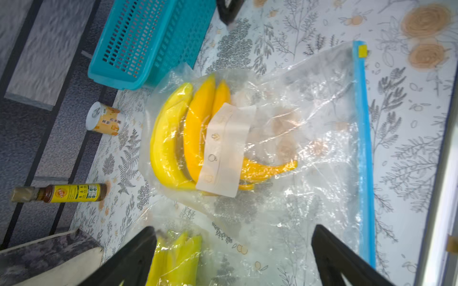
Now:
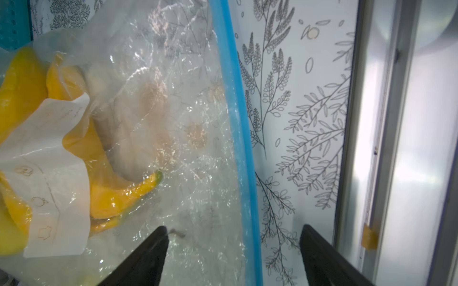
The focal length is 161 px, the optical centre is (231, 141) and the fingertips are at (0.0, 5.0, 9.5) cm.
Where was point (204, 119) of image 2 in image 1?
[326, 139]
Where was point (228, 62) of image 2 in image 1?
[361, 111]
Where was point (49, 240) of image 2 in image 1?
[211, 183]
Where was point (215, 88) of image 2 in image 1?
[340, 122]
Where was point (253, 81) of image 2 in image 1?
[371, 124]
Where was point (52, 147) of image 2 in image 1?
[241, 129]
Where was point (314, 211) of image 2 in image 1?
[409, 212]
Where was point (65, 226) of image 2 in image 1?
[222, 177]
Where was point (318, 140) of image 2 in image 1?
[417, 167]
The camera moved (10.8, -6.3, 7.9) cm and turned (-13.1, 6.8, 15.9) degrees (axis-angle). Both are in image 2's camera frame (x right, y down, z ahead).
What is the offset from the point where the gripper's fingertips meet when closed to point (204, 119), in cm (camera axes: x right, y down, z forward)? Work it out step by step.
Match in image 1: (326, 139)
Lens distortion: small
Without the rotation = (326, 139) rotated by (13.1, -6.8, -15.9) degrees = (297, 80)
Shift in x = 297 - 204 = 93 px
Pixels from centre = 297 - 231 = 66 px
Depth = (focal length × move right - pixels from centre × move ahead) / shift = (161 × 10.8 - 66 × 7.9) / 93 = (1738.8 - 521.4) / 93 = 1217.4 / 93 = 13.1 cm
Right of the camera = (x - centre x) × depth / focal length = (204 - 231) × 13.1 / 161 = -2.2 cm
Down from the camera = (y - centre y) × depth / focal length = (119 - 141) × 13.1 / 161 = -1.8 cm
From the fingertips = (right, down, depth) - fingertips = (-2.2, -1.8, 13.1) - (0.0, 5.0, 9.5) = (-2.2, -6.8, 3.6) cm
Would the fingertips close on that exact spot? no
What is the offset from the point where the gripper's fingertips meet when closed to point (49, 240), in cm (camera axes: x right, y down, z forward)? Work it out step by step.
Match in image 1: (211, 183)
Lens distortion: small
Without the rotation = (211, 183) rotated by (13.1, -6.8, -15.9) degrees = (200, 152)
Shift in x = 200 - 49 = 151 px
Pixels from centre = 200 - 231 = -31 px
Depth = (focal length × move right - pixels from centre × move ahead) / shift = (161 × 10.8 - (-31) × 7.9) / 151 = (1738.8 - (-244.9)) / 151 = 1983.7 / 151 = 13.1 cm
Right of the camera ≈ -14.8 cm
Down from the camera ≈ 7.5 cm
From the fingertips = (right, down, depth) - fingertips = (-14.8, 7.5, 13.1) - (0.0, 5.0, 9.5) = (-14.8, 2.5, 3.6) cm
Would the fingertips close on that exact spot? no
